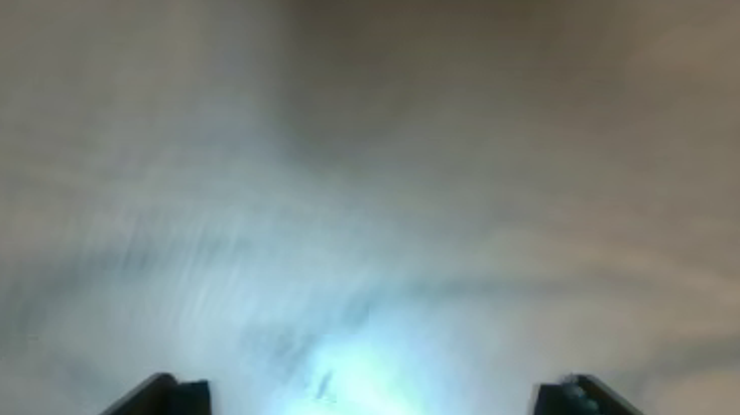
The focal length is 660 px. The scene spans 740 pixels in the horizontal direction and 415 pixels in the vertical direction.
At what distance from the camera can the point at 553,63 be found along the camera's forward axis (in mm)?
195

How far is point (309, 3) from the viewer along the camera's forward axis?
18.8 cm

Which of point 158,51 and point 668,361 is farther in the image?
point 668,361

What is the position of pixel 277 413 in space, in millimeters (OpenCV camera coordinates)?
(-30, 66, 214)

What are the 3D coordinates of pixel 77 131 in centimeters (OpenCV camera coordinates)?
(-8.6, -2.2, 19.2)

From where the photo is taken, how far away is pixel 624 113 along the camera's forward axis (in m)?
0.199

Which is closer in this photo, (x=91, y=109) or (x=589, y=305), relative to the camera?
(x=91, y=109)

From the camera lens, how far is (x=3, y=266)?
0.654 feet

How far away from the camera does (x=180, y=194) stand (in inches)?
7.77

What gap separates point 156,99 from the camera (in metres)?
0.191

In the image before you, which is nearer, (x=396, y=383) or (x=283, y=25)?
(x=283, y=25)

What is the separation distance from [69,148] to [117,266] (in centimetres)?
3.8

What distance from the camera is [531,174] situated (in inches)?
7.95

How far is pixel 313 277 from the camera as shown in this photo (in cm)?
20.5

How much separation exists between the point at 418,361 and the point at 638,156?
95 mm

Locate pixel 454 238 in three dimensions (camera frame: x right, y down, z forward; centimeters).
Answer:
(2.6, 1.0, 20.5)

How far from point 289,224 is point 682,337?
0.134 m

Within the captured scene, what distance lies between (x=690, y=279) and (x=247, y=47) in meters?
0.158

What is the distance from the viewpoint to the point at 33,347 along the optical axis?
20.5 centimetres

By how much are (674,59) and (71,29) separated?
179mm

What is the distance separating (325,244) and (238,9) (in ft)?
0.245
